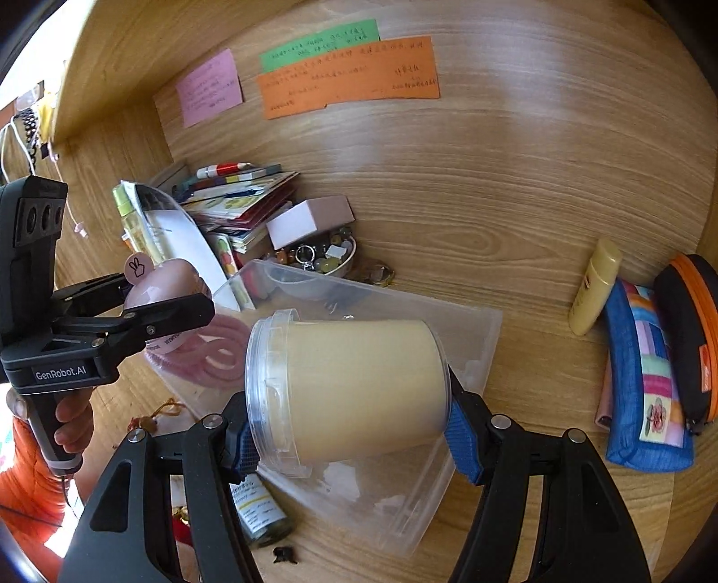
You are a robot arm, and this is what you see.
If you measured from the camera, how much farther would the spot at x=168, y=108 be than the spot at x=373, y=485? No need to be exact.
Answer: It's 5 in farther away.
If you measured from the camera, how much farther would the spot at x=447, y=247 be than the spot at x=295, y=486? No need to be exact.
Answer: It's 5 in farther away.
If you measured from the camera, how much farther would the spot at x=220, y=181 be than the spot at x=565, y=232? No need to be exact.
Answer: It's 4 in farther away.
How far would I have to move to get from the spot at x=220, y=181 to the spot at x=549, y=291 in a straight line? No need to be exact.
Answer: ~17 in
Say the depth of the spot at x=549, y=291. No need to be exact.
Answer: Somewhere near 10 in.
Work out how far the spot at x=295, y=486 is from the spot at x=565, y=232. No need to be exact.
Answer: 13 in or so.
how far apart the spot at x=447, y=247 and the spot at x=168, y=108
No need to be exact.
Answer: Best guess: 20 in.
